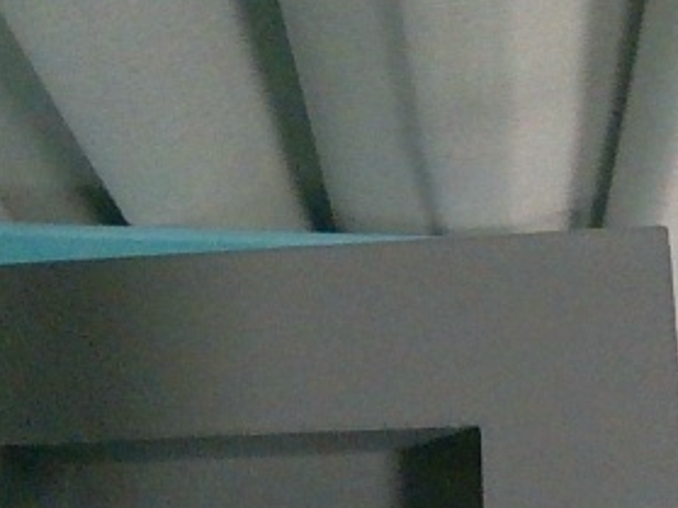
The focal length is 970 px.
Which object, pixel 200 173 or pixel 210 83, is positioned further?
pixel 200 173

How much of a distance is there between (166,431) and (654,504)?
0.159 ft

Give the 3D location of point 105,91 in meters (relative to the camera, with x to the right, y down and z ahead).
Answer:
(-0.059, -0.041, 0.263)

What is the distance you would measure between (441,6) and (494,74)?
0.069ft

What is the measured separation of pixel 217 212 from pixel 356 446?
0.209m

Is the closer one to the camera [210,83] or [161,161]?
[210,83]

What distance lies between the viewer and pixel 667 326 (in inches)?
3.59

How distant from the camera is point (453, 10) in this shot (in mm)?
219

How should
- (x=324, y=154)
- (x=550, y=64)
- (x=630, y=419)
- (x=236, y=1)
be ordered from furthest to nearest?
(x=324, y=154) → (x=236, y=1) → (x=550, y=64) → (x=630, y=419)

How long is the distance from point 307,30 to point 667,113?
0.290 ft

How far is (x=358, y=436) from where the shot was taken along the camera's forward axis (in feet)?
0.320

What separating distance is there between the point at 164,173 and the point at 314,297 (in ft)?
0.648

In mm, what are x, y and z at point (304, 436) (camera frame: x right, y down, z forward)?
(-3, 18, 98)

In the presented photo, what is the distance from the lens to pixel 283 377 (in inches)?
3.84

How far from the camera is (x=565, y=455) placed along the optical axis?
8.8cm

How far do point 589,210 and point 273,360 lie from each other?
19.4 cm

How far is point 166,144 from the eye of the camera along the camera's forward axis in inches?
10.99

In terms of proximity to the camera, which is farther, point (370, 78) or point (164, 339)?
point (370, 78)

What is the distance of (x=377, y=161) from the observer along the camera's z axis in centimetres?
27.5

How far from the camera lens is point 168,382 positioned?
0.100 m

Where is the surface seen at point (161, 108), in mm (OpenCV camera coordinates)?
(-46, -37, 268)

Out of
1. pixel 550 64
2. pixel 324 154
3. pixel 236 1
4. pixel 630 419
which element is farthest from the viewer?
pixel 324 154

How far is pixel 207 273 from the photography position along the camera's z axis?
0.103 m
